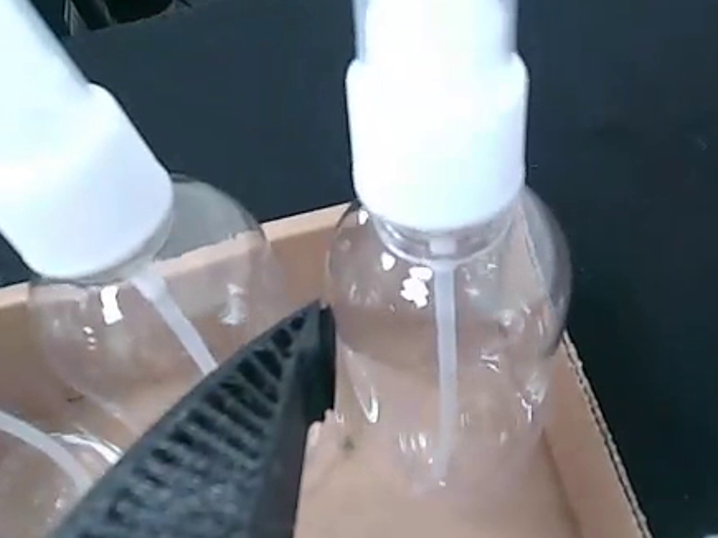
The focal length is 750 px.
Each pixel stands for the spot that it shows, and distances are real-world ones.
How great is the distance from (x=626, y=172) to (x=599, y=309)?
49 mm

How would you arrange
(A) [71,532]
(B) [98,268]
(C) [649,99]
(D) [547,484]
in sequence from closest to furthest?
(A) [71,532], (B) [98,268], (D) [547,484], (C) [649,99]

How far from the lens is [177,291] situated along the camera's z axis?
123mm

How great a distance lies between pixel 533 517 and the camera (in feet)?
0.600

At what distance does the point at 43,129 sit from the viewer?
99mm

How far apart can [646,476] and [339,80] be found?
0.563 feet

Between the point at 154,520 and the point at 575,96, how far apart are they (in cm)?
20.8

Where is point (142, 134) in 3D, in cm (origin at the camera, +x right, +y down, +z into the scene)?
(-7.8, -4.9, 27.5)

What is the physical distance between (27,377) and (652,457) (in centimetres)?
16.3

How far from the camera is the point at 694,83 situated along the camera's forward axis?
24.5 cm

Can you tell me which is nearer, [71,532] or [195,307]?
[71,532]

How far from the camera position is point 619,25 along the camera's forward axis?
0.264 metres

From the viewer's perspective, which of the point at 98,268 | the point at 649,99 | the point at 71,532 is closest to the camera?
the point at 71,532

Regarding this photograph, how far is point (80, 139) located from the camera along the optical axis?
10.2cm

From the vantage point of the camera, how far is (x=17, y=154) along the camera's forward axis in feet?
0.325

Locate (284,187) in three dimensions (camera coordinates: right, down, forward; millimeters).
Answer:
(-25, -28, 257)

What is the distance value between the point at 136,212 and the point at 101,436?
4.79 inches

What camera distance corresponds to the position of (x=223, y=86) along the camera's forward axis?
28.1cm

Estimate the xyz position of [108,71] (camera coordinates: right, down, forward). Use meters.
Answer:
(-0.096, -0.076, 0.293)

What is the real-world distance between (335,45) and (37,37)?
20.1 centimetres

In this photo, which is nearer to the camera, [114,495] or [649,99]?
[114,495]

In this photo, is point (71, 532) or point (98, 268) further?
point (98, 268)

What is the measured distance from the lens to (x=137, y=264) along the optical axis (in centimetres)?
11.7
